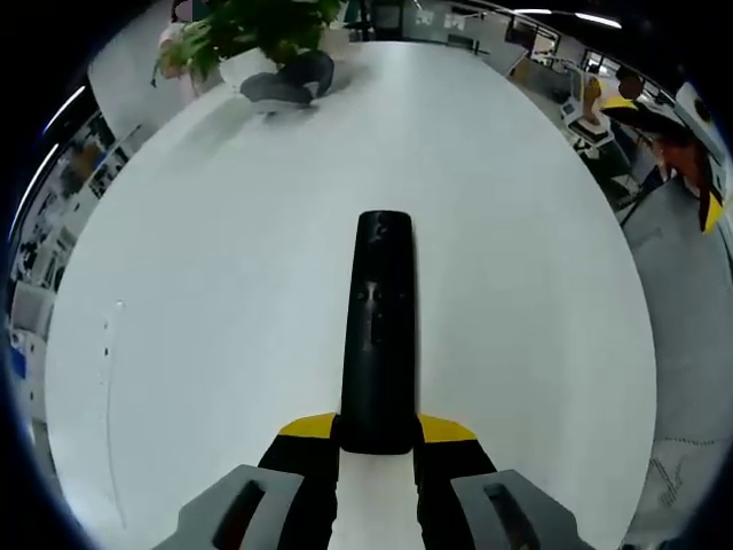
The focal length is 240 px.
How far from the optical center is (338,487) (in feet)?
0.340

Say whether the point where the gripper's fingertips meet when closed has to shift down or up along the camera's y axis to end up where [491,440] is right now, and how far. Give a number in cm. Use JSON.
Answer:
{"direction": "down", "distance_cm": 3.6}

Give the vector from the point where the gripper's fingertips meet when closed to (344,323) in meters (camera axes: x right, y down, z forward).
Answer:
(-0.018, -0.033, 0.019)

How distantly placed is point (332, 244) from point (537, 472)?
215 millimetres

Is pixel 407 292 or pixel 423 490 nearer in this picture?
pixel 423 490

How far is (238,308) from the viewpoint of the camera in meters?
0.148

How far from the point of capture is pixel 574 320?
0.461 feet

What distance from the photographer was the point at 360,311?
0.404 feet

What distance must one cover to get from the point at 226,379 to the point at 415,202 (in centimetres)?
19.1

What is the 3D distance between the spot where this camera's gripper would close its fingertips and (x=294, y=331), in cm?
5.9

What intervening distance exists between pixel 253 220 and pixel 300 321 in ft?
0.342

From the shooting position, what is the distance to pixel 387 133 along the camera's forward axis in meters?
0.230

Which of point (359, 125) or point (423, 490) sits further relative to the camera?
point (359, 125)

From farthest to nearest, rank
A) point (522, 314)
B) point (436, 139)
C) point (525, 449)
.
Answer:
point (436, 139)
point (522, 314)
point (525, 449)

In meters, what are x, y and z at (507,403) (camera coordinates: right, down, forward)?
(0.079, 0.067, 0.121)

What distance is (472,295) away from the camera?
150 mm

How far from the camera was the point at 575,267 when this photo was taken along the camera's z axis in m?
0.159

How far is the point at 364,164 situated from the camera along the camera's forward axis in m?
0.204

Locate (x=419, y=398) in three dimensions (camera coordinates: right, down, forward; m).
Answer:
(0.023, 0.058, 0.126)

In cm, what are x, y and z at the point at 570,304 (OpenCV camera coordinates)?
(15.1, 0.8, 14.6)

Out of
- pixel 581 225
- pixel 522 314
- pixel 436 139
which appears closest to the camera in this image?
pixel 522 314

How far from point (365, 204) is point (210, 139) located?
0.341m

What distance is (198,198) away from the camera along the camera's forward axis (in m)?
0.200

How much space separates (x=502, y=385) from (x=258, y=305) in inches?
6.50

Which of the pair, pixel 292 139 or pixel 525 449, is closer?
pixel 525 449

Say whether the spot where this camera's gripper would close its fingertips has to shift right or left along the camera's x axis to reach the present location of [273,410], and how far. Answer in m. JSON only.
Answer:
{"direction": "left", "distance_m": 0.060}

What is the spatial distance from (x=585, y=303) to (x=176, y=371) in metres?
0.328
